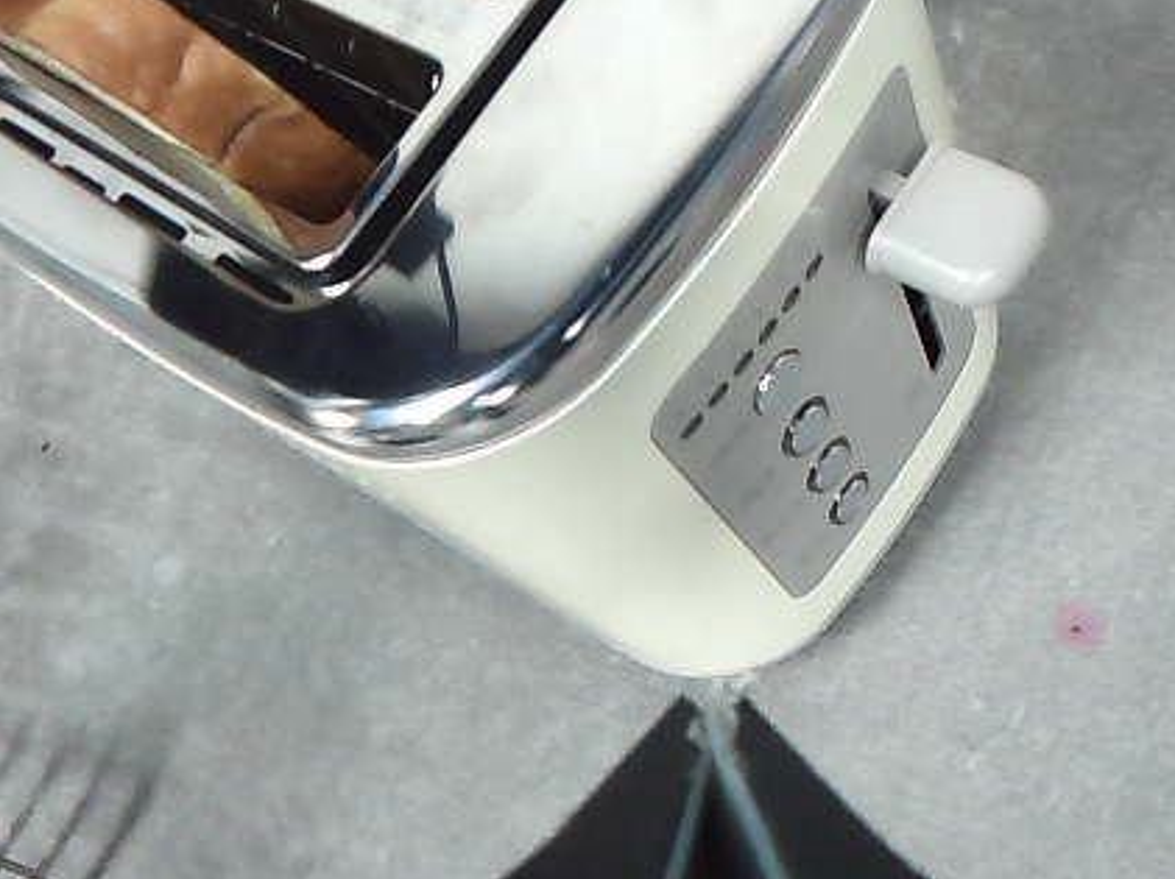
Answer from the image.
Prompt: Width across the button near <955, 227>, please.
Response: 3.0 centimetres

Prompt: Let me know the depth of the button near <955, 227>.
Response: 23.9 centimetres

